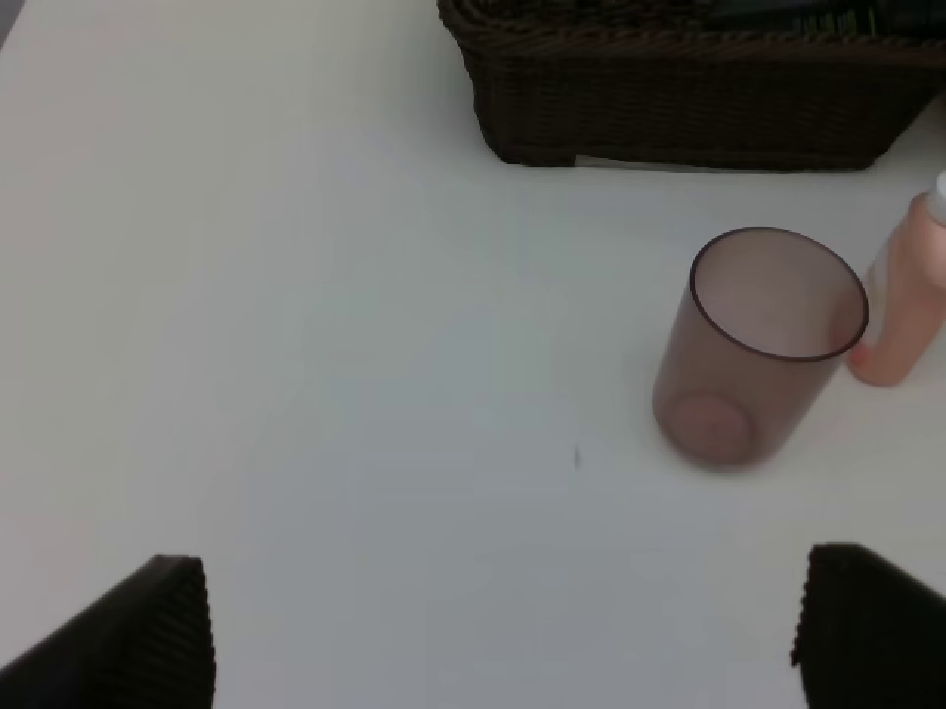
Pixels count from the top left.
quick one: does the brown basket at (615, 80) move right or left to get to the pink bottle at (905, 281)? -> right
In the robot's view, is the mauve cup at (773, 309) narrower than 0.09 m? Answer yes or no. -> yes
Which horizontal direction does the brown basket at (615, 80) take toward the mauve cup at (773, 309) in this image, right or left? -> right
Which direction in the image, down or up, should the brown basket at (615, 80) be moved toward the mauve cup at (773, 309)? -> down
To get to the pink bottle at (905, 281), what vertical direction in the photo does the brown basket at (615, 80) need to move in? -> down
